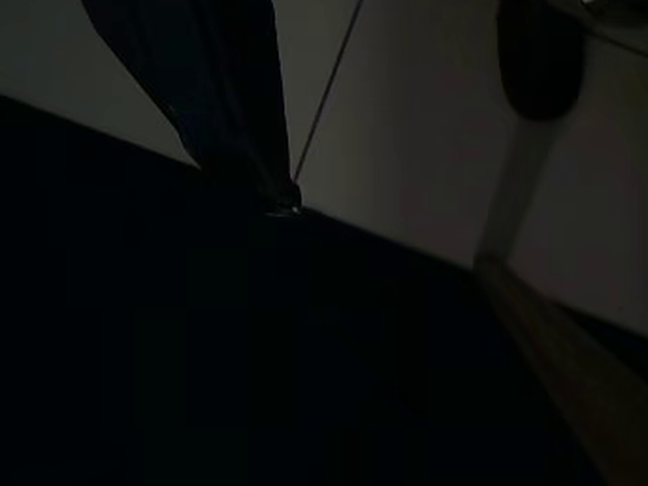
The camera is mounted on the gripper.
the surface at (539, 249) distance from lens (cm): 66
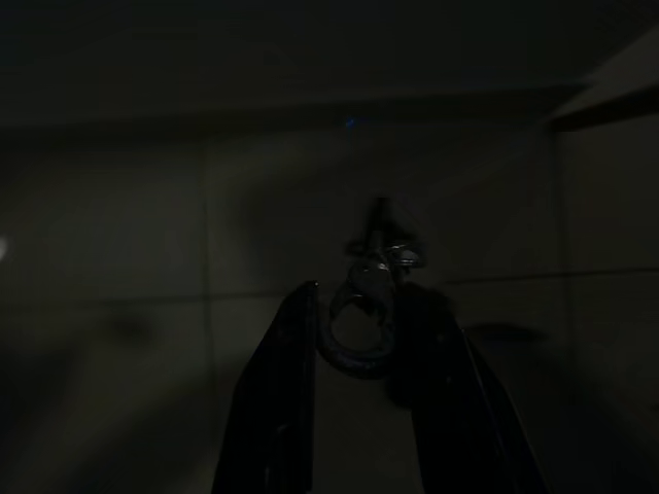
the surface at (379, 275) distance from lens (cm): 11
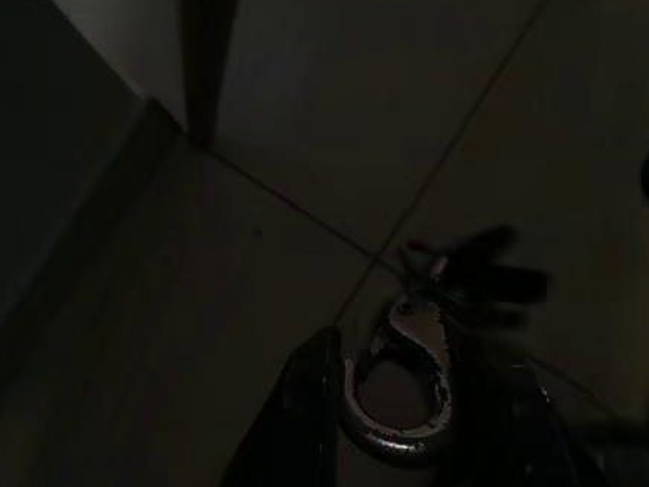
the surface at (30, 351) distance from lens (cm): 66
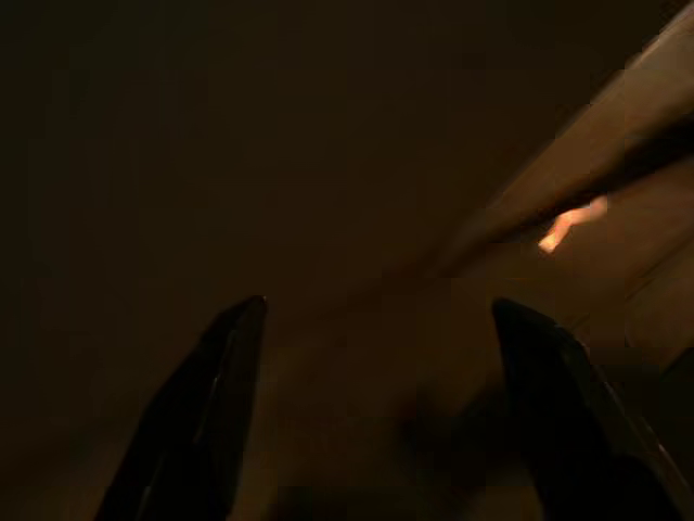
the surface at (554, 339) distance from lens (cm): 8
